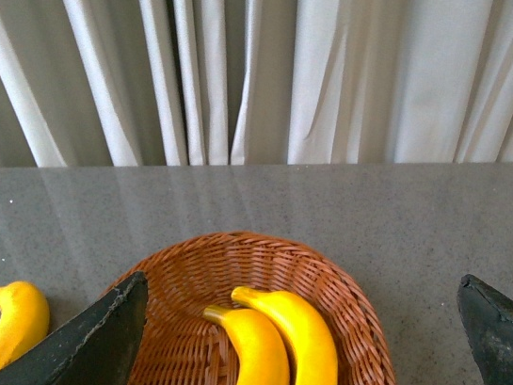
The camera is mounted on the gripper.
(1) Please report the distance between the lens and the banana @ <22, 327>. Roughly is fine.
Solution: roughly 33 centimetres
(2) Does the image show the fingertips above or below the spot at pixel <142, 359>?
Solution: above
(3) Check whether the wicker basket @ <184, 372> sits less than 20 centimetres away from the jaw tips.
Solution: no
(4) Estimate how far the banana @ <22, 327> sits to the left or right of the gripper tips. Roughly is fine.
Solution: left by 23 centimetres
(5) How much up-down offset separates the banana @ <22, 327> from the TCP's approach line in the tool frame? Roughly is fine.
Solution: down by 20 centimetres
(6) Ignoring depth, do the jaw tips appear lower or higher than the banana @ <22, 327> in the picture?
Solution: higher
